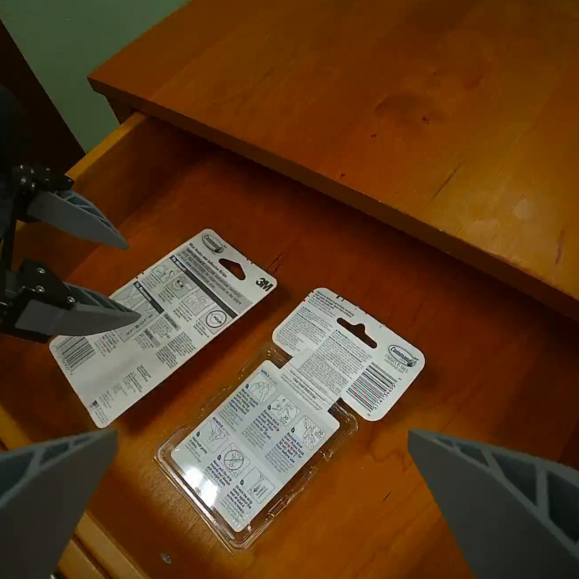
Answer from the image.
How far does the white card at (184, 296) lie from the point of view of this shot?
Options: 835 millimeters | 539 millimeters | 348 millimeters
348 millimeters
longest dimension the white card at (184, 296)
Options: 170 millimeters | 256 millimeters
170 millimeters
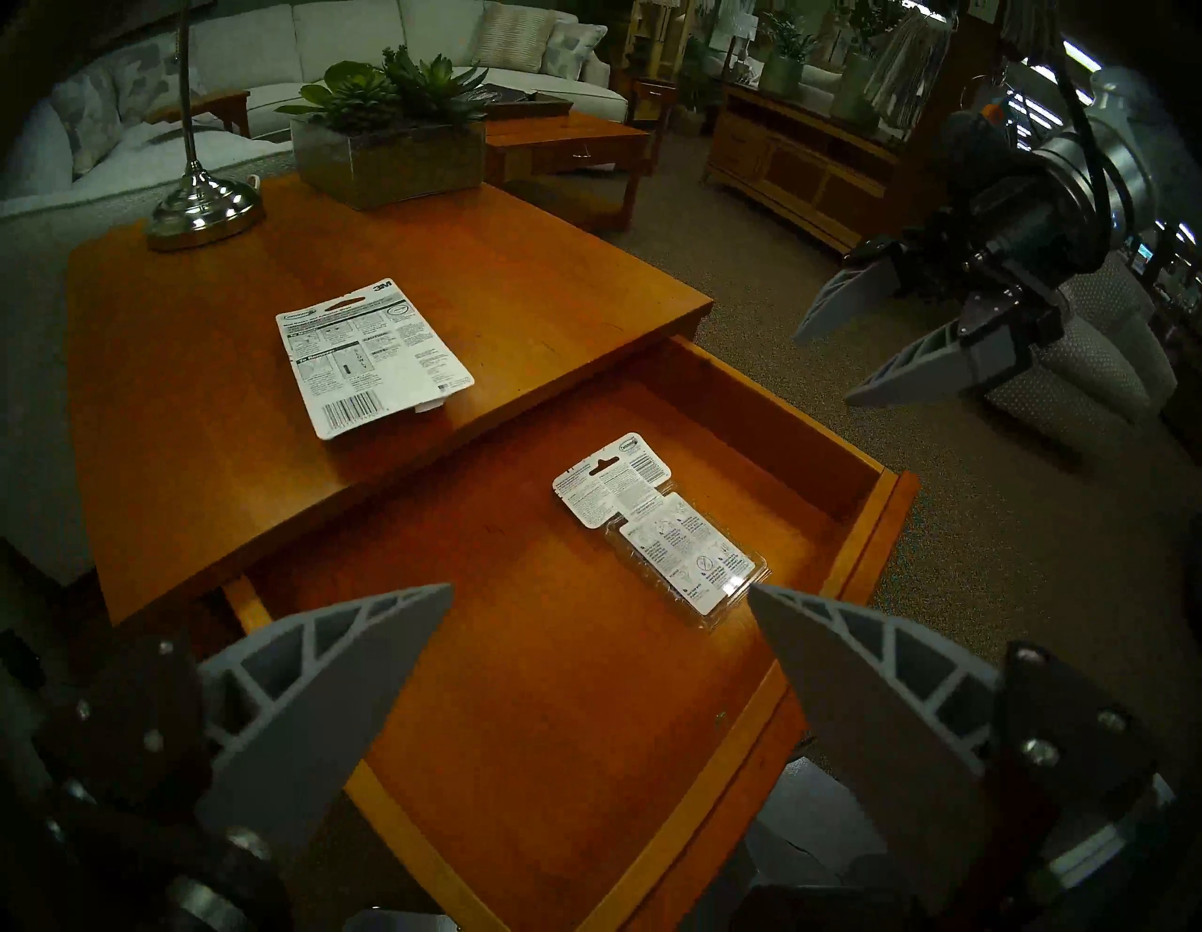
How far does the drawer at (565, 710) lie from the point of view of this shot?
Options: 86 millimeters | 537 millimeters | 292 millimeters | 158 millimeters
292 millimeters
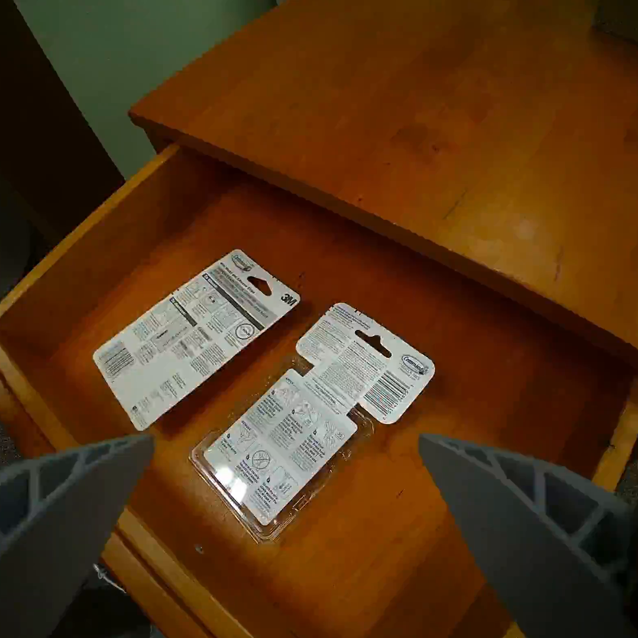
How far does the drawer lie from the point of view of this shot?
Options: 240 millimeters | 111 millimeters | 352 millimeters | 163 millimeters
240 millimeters
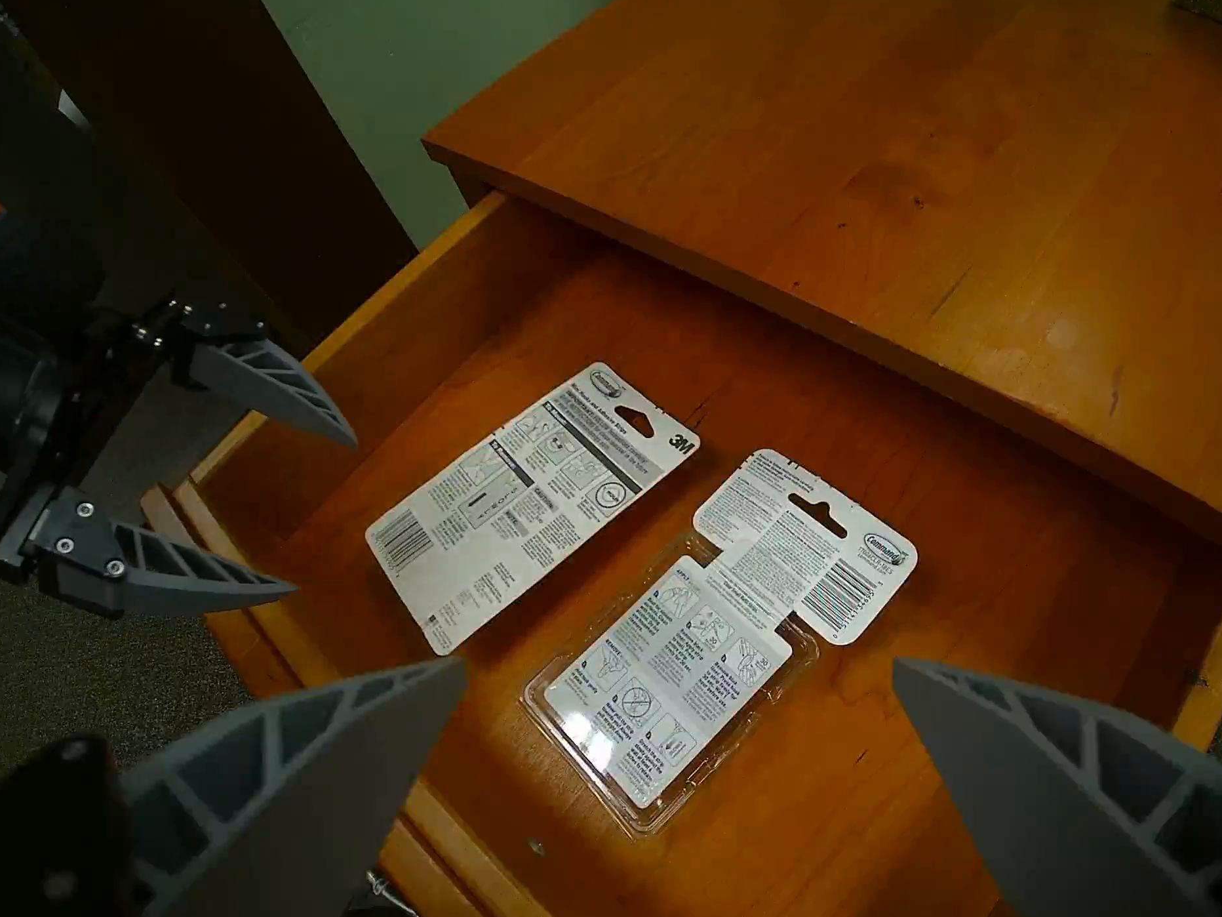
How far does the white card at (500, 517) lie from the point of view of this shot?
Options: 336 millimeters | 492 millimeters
336 millimeters
